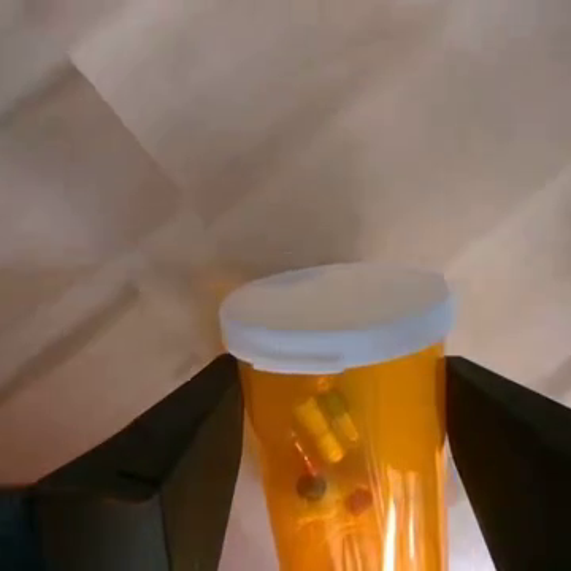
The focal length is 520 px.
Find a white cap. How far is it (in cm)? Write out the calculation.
Position in the image: (325, 319)
Endpoints: (224, 337), (453, 298)
Apparent size = √((453 - 224)² + (337 - 298)²) = 232 px
True size ≈ 4.1 cm
Depth = focal length × true size / apparent size = 520 × 4.1 / 232 = 9.2 cm
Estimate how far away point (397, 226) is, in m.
0.124
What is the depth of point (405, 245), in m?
0.126
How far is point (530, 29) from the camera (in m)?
0.121
